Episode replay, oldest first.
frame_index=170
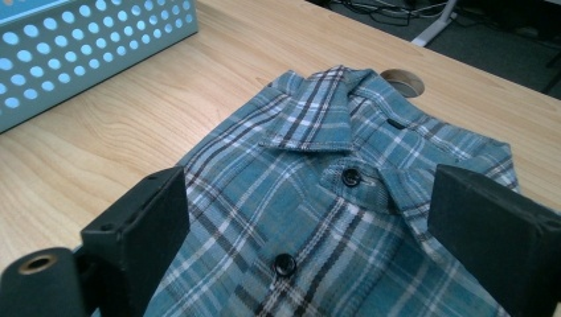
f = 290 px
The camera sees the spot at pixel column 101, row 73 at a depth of 30 centimeters.
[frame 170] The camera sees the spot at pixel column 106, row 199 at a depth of 22 centimeters.
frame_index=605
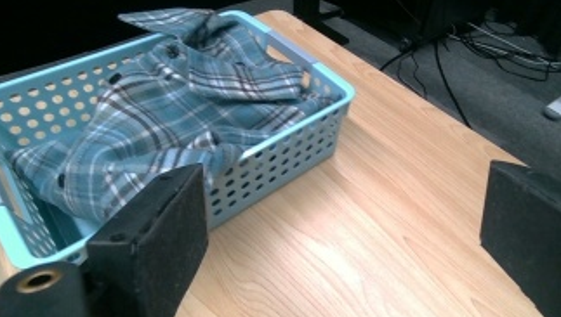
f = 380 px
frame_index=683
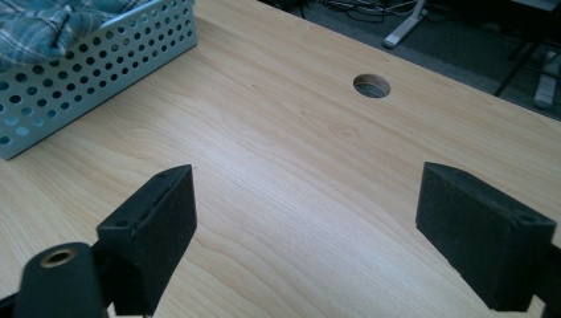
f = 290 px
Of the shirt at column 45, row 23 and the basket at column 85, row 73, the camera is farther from the basket.
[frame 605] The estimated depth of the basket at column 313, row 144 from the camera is 37 centimeters.
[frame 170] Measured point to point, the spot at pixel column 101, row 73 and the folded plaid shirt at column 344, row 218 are 29 centimeters apart.
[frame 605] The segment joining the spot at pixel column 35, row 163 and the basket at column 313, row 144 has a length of 25 centimeters.
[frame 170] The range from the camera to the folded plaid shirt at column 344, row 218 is 16 centimeters.
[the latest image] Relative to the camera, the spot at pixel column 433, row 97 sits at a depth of 38 centimeters.
